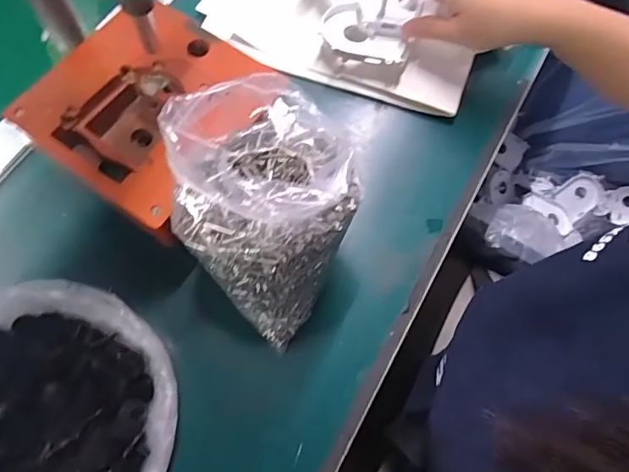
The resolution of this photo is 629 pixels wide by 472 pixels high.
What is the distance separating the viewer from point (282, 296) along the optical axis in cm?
32.0

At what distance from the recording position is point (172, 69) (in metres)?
0.36

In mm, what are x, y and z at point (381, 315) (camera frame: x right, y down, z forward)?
(52, 61, 376)

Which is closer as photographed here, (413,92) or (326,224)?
(326,224)

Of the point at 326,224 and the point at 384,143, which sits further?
the point at 384,143

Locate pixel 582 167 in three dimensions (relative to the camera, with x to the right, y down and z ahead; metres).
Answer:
(0.468, -0.121, 0.839)

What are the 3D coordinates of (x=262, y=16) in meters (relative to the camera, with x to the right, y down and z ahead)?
(-0.052, -0.220, 0.474)

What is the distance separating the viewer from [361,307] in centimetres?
37.7

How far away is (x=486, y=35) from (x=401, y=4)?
4.05 inches

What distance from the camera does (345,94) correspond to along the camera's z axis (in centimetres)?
44.6

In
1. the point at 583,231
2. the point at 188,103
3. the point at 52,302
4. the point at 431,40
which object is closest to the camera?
the point at 188,103

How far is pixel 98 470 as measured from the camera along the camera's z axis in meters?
0.32

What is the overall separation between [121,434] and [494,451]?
23.2 cm

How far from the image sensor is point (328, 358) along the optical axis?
37.1cm

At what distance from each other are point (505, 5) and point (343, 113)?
15.8 centimetres

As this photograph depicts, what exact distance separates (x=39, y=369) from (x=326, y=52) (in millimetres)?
345

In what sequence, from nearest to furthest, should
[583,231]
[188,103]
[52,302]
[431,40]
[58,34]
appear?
[188,103] → [52,302] → [58,34] → [431,40] → [583,231]

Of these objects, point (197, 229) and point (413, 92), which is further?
point (413, 92)

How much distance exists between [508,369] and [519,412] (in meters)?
0.03

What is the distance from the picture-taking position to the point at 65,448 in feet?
1.03

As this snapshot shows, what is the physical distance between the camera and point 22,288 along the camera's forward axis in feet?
1.05

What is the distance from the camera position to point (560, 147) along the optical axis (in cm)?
83.3

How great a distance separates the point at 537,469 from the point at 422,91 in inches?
12.64
